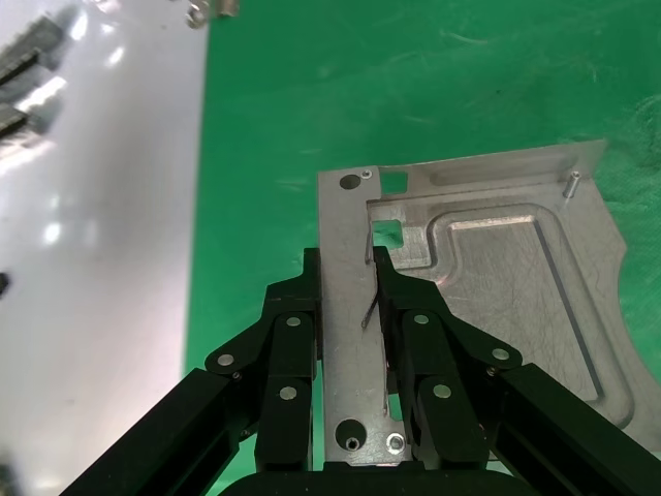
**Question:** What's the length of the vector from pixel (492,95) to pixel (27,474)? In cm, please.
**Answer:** 53.1 cm

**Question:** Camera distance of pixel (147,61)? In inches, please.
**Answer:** 20.5 in

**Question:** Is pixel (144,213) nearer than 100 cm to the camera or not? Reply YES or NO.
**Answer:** YES

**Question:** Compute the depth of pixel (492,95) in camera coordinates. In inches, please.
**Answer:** 9.4 in

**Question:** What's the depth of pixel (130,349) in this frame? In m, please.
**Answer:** 0.424 m

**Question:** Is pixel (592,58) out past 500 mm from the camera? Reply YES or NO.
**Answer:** NO

